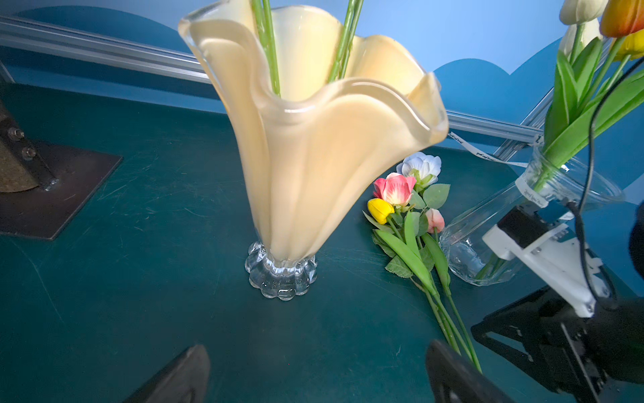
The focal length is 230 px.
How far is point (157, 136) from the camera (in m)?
0.356
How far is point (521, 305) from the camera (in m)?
0.216
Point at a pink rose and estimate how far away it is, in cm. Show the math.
Location: (394, 188)
Edges: (390, 203), (396, 173)
Span in the image = √((396 - 390)² + (203 - 173)²) = 31 px
True span ≈ 4.8 cm
Distance from the camera = focal length × true span / span in the image = 230 × 4.8 / 31 = 35.6 cm
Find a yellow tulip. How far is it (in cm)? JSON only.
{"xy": [381, 209], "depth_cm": 34.6}
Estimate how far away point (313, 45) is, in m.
0.161
